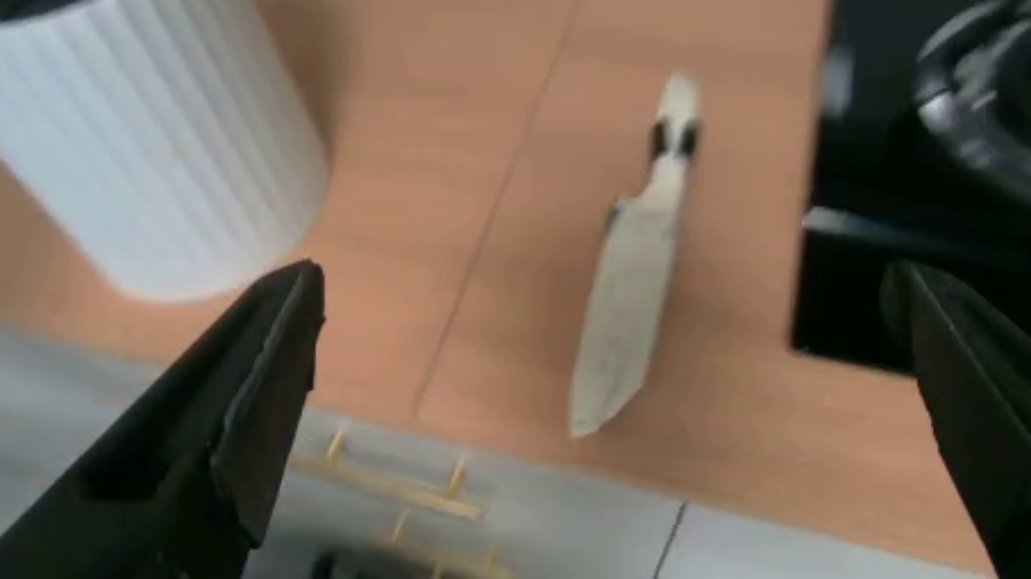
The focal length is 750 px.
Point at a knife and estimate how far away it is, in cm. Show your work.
Pixel: (639, 287)
Edge pixels: (602, 248), (672, 266)
Apparent size = √((672 − 602)² + (266 − 248)²) = 72 px
Actual size ≈ 4.5 cm
Depth = focal length × actual size / apparent size = 750 × 4.5 / 72 = 46.9 cm
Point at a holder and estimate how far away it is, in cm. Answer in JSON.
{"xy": [89, 82], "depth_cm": 31.5}
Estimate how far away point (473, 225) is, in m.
0.475
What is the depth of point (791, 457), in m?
0.389
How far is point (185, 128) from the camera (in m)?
0.357
